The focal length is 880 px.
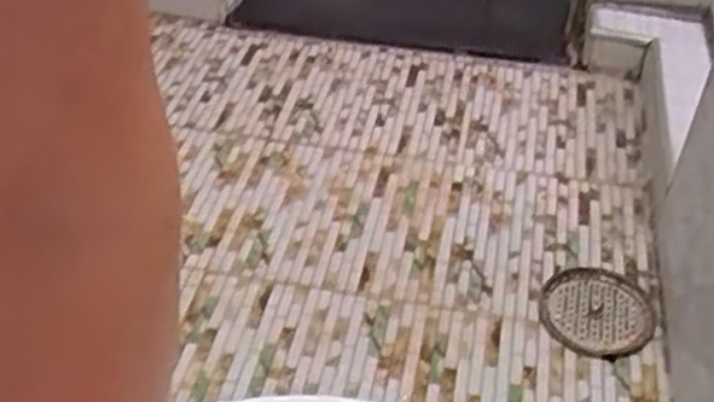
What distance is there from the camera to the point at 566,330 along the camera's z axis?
3.749ft

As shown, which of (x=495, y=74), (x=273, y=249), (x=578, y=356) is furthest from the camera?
(x=495, y=74)

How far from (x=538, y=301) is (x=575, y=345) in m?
0.077

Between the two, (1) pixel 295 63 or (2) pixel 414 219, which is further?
(1) pixel 295 63

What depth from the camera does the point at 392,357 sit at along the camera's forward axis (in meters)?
1.081

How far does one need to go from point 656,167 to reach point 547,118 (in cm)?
24.5

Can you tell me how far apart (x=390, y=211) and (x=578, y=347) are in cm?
33.6

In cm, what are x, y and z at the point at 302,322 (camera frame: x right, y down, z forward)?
(-6.9, 15.6, 112.8)

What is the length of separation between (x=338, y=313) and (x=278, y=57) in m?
0.645

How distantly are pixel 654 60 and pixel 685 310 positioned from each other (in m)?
0.550

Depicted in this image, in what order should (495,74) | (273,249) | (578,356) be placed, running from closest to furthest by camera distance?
(578,356) < (273,249) < (495,74)

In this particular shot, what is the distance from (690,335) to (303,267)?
0.518 meters

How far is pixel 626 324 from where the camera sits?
1.127m

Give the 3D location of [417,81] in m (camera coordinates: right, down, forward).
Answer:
(0.107, -0.211, 1.547)

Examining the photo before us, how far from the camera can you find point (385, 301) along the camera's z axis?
1.142m

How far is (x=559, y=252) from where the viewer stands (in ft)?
3.947

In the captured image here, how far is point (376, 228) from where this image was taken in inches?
48.66

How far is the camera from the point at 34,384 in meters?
0.275

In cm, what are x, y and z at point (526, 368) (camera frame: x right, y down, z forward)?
(20.5, 20.4, 106.7)

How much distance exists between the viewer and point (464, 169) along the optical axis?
1384 mm

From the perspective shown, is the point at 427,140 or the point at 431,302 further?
the point at 427,140

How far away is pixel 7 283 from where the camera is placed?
0.838 feet

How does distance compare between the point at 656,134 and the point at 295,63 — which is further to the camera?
the point at 295,63
